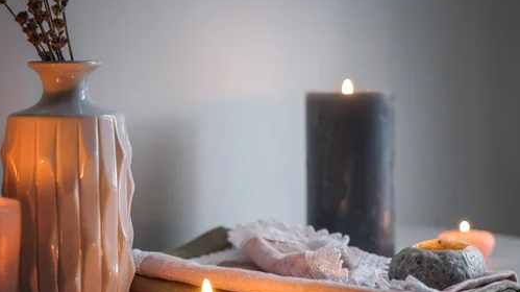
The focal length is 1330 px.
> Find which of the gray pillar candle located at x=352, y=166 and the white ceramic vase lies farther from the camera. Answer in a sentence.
Between the gray pillar candle located at x=352, y=166 and the white ceramic vase, the one lying at greater depth is the gray pillar candle.
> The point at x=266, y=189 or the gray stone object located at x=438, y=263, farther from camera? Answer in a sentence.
From the camera's viewpoint, the farther of the point at x=266, y=189 and the gray stone object located at x=438, y=263 is the point at x=266, y=189.
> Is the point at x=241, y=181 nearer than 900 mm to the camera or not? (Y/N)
N
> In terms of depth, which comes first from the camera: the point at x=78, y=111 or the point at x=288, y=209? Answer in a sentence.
Between the point at x=288, y=209 and the point at x=78, y=111, the nearer to the camera turns out to be the point at x=78, y=111.
